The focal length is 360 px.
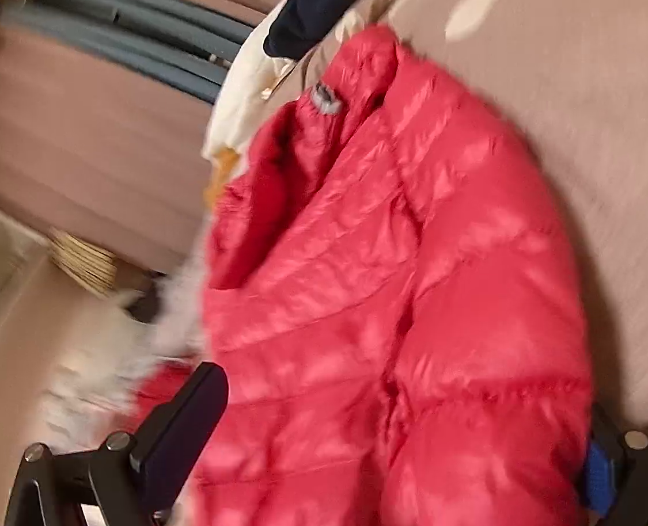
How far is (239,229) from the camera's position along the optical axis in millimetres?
306

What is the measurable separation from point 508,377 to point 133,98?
1719 millimetres

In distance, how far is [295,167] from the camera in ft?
1.03

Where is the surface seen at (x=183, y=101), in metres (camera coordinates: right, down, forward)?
(-0.640, -0.696, 1.351)

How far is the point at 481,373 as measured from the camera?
0.09 m

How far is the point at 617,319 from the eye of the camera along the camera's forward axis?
0.257ft

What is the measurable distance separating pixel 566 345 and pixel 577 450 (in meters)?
0.03

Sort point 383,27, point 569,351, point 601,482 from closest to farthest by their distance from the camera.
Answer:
1. point 601,482
2. point 569,351
3. point 383,27

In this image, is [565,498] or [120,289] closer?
[565,498]

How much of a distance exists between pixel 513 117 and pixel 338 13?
574 millimetres

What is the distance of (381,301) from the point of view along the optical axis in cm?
16.2

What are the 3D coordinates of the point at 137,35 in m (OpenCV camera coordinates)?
(-0.860, -0.973, 1.147)

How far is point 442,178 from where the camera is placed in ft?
0.48

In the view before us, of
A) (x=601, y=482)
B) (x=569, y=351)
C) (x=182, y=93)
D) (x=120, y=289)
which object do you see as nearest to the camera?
(x=601, y=482)

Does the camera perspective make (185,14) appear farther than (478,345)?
Yes

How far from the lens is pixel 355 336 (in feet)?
0.55

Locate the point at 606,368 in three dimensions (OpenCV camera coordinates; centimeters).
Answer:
(8.4, 3.3, 7.8)

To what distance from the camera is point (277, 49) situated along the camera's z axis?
2.055 feet

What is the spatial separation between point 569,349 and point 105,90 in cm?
180.3

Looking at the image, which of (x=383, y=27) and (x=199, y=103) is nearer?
(x=383, y=27)

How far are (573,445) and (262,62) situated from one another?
2.958 feet

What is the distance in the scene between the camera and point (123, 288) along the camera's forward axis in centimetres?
189.2
